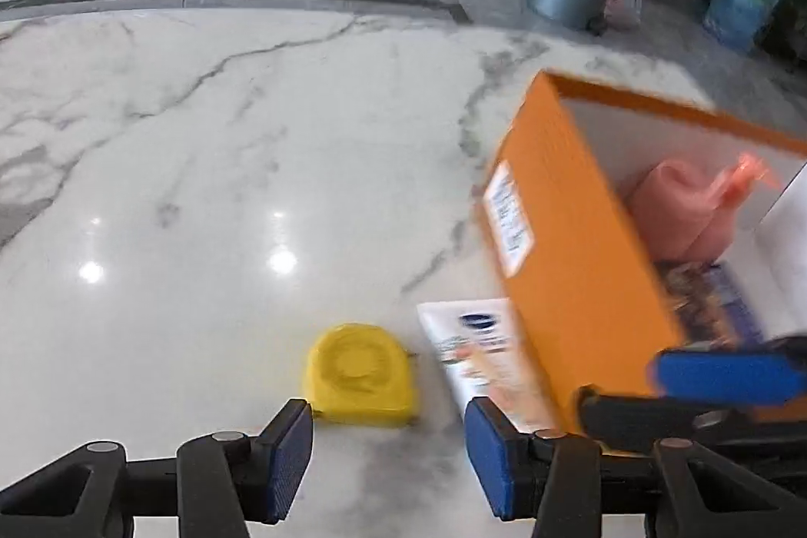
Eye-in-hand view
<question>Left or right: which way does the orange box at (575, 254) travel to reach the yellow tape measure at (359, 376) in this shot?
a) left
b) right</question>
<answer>a</answer>
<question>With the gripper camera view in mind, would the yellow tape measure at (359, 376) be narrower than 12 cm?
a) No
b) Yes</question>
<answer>b</answer>
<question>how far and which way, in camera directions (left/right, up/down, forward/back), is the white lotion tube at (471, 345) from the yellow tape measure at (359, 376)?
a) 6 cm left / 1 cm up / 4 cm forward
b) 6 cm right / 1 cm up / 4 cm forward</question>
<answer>b</answer>
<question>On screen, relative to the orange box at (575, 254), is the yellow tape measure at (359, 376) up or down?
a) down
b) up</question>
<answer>a</answer>
